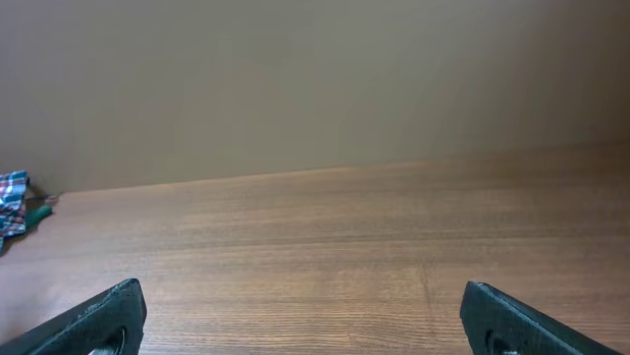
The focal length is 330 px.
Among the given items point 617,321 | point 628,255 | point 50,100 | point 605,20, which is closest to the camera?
point 617,321

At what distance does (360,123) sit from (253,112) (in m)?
0.190

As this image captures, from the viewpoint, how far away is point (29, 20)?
54.0cm

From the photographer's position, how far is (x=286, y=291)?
357mm

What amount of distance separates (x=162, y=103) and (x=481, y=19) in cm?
54.0

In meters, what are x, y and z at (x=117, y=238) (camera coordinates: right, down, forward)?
(-0.306, 0.094, 0.506)

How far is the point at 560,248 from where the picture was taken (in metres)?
0.355

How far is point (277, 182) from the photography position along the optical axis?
23.77 inches

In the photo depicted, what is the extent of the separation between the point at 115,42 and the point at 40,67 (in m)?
0.163

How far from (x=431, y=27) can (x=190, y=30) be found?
0.377 metres

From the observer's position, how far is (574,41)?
48.4 cm

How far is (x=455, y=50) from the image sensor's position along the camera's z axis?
1.658 feet

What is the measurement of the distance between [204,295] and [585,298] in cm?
37.4

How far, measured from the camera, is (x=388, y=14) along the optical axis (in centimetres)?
48.9

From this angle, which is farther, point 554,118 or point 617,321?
point 554,118

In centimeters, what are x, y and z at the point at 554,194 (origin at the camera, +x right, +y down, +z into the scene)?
(32.2, 2.3, 44.6)

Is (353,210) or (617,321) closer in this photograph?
(617,321)

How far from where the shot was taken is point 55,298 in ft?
1.309

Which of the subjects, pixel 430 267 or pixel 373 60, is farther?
pixel 373 60

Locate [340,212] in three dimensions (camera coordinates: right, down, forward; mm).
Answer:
(38, 51, 481)

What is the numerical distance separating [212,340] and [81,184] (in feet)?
1.883

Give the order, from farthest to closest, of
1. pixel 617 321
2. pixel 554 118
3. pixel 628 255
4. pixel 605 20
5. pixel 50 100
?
pixel 50 100 → pixel 554 118 → pixel 605 20 → pixel 628 255 → pixel 617 321

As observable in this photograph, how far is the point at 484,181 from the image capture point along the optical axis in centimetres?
50.3
